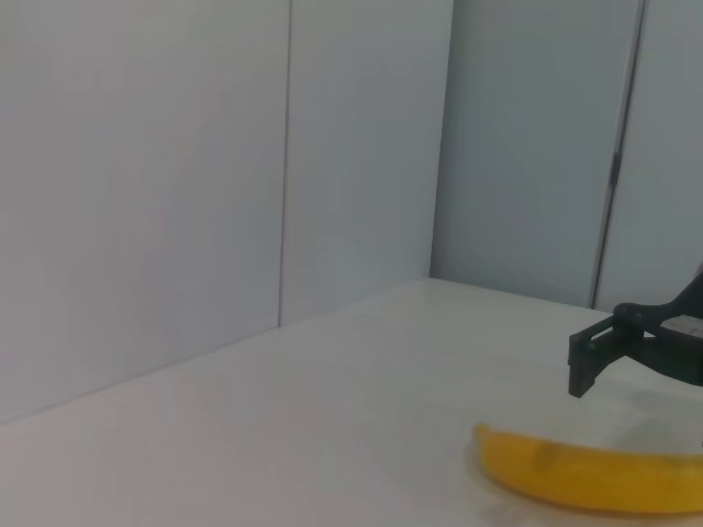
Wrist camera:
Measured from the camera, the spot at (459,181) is 104 cm away.
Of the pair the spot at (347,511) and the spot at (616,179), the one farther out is the spot at (616,179).
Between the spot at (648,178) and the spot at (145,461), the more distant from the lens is the spot at (648,178).
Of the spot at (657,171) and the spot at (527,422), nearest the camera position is the spot at (527,422).
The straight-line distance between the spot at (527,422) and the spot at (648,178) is 50 cm.
